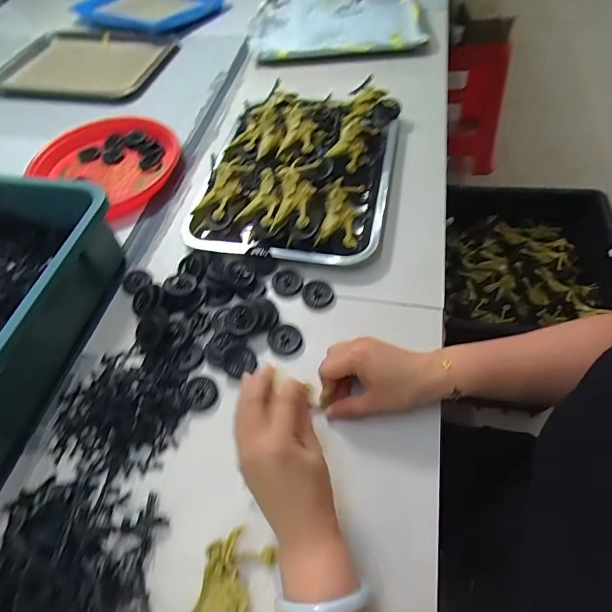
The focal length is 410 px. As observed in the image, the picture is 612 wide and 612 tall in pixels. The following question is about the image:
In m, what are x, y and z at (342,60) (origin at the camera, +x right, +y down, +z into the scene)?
(0.067, -0.452, 0.743)

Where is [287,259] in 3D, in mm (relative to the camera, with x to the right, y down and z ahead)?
(-23, -57, 500)

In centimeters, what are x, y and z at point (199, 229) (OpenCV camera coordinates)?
(-14.3, -10.1, 53.9)

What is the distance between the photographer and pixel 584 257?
3.397 feet

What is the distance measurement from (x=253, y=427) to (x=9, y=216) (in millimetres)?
462

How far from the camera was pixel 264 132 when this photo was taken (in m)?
0.571

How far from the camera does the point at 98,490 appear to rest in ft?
1.223

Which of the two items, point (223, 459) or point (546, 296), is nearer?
point (223, 459)

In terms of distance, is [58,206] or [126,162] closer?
[58,206]

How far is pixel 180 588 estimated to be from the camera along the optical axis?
320 millimetres

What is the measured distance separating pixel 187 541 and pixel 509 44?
68.54 inches

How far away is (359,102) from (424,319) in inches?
14.21

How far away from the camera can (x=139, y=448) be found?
1.281 feet

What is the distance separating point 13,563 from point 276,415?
9.22 inches

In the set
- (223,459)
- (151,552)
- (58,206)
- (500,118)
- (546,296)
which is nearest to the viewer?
(151,552)

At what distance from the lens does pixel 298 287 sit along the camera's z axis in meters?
0.494

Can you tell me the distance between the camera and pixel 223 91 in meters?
0.682

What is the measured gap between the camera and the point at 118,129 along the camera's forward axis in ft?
2.188

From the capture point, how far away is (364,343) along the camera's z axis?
0.382 metres

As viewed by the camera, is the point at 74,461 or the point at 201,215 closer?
the point at 74,461

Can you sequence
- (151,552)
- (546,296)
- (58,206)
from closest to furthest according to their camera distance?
(151,552) → (58,206) → (546,296)

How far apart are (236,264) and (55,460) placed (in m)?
0.275

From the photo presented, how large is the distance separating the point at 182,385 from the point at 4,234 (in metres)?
0.326
